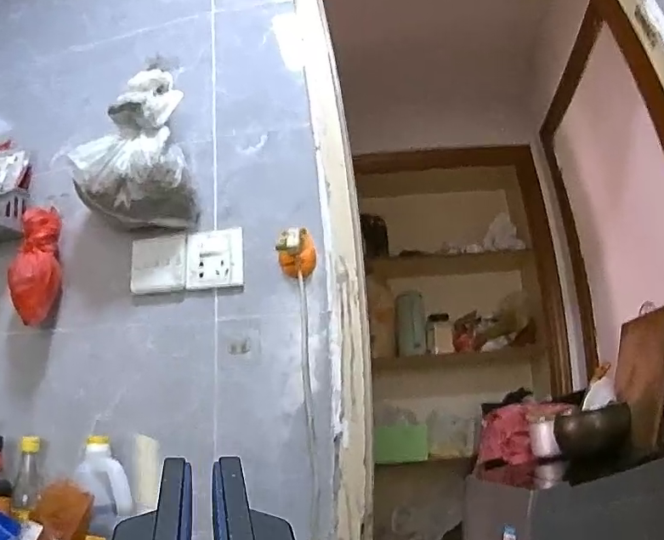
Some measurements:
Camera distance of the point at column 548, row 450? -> About 50.6 in
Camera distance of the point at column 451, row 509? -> About 68.9 in
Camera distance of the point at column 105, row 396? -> About 27.3 in
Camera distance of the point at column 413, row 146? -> About 85.7 in
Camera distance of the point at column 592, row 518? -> About 35.9 in
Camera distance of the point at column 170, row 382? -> About 27.4 in
